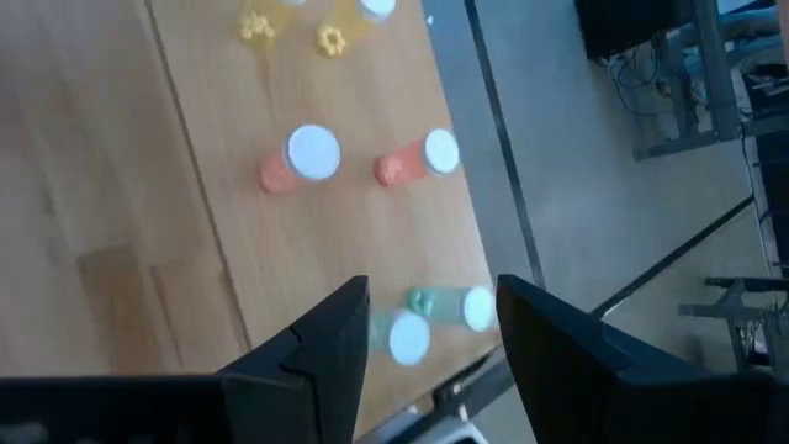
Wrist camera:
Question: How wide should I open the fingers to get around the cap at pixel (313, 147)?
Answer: 0.026 metres.

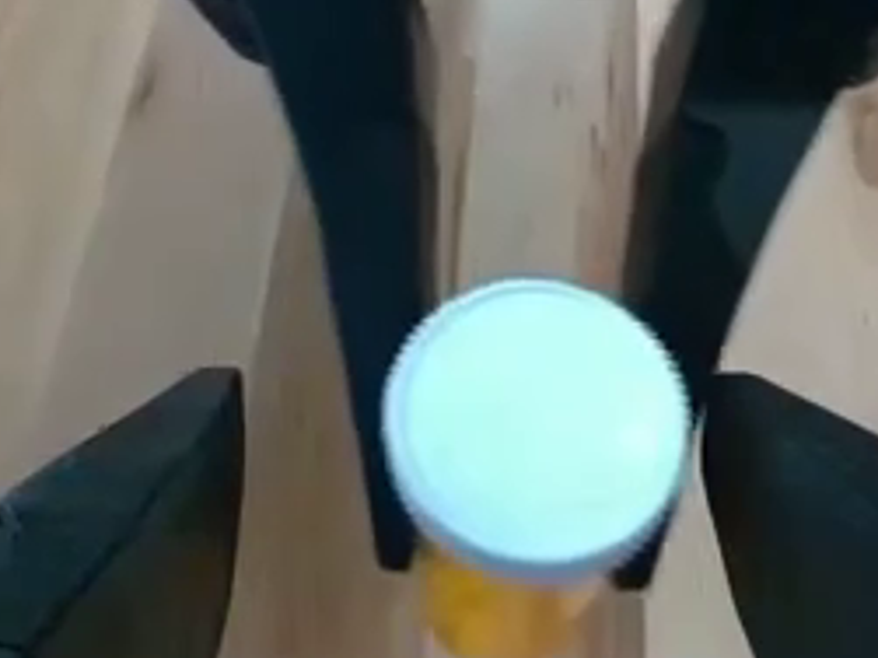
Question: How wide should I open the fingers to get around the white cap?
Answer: 0.024 metres.

